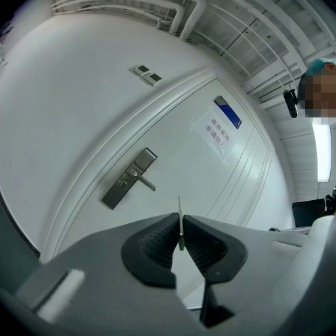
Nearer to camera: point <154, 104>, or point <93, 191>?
Closer: point <93, 191>
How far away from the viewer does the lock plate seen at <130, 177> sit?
The lock plate seen at <130, 177> sits about 32.5 centimeters away.
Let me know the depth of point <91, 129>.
That's 31.4 centimeters.
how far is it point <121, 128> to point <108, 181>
I get 19.1 centimeters.
